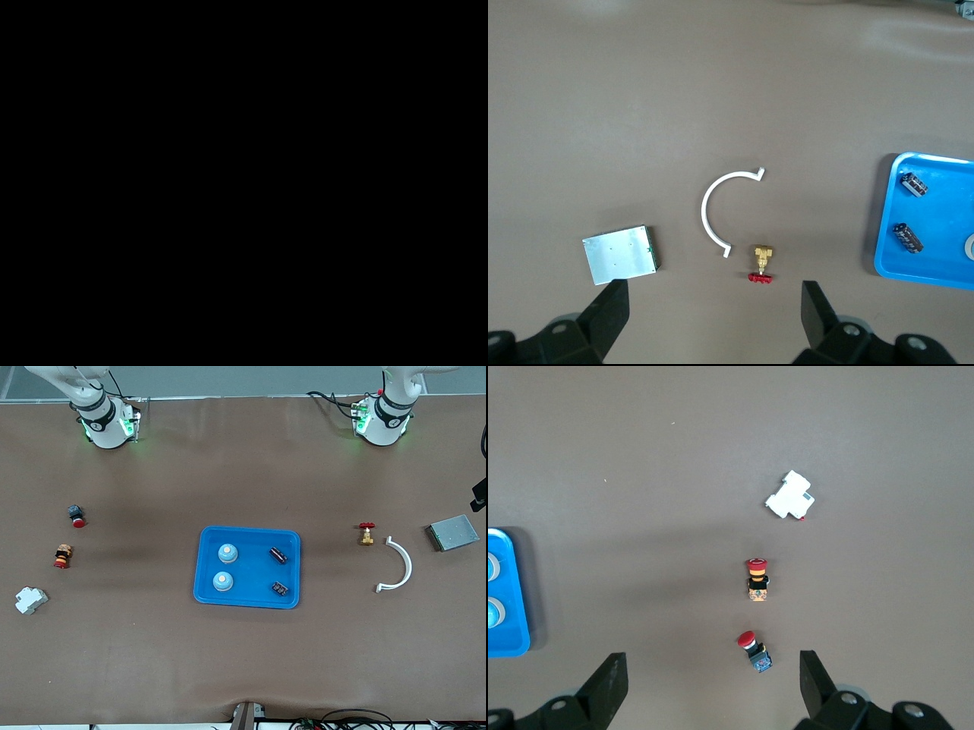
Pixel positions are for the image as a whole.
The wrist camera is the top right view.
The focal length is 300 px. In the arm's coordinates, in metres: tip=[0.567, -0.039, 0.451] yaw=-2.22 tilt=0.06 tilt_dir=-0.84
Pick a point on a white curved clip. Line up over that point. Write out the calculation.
White curved clip: at (704, 211)
Where the gripper would land: (726, 207)
Gap right in the picture ~ -0.044 m
Gap up in the picture ~ -0.005 m
Picture right, in the arm's axes = (cos(yaw), sin(yaw)) = (cos(-2.22), sin(-2.22)) = (-0.605, -0.797)
Picture up, in the arm's axes = (-sin(yaw), cos(yaw)) = (0.797, -0.605)
Move = gap right * picture right + gap up * picture up = -0.044 * (-0.605, -0.797) + (-0.005) * (0.797, -0.605) = (0.023, 0.038) m
Target = tip + move = (0.567, -0.039) + (0.023, 0.038) = (0.590, -0.001) m
Distance to move = sqrt(0.023**2 + 0.038**2) = 0.044 m
Lined up already (within 0.02 m)? 0.044 >= 0.02, so no
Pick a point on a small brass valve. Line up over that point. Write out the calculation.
Small brass valve: at (761, 262)
Where the gripper would land: (726, 207)
Gap right in the picture ~ 0.070 m
Gap up in the picture ~ -0.112 m
Picture right, in the arm's axes = (cos(yaw), sin(yaw)) = (cos(-2.22), sin(-2.22)) = (-0.605, -0.797)
Picture up, in the arm's axes = (-sin(yaw), cos(yaw)) = (0.797, -0.605)
Move = gap right * picture right + gap up * picture up = 0.070 * (-0.605, -0.797) + (-0.112) * (0.797, -0.605) = (-0.132, 0.012) m
Target = tip + move = (0.567, -0.039) + (-0.132, 0.012) = (0.435, -0.027) m
Distance to move = sqrt((-0.132)**2 + 0.012**2) = 0.133 m
Lined up already (within 0.02 m)? 0.133 >= 0.02, so no
